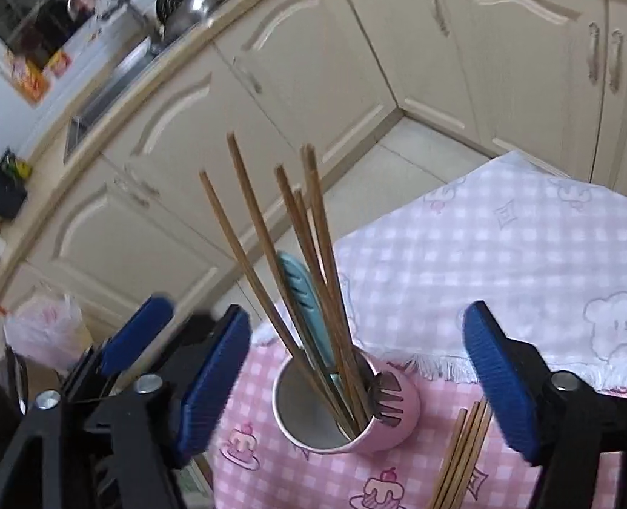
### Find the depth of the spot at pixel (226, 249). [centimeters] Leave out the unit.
132.2

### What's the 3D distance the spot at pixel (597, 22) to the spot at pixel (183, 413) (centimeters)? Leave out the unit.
73.8

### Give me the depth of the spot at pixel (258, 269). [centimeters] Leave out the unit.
142.8

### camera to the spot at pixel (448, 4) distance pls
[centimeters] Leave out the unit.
68.2

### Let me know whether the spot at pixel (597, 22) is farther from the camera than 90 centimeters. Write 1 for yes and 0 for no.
0

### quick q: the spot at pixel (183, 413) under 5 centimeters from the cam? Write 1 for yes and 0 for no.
0

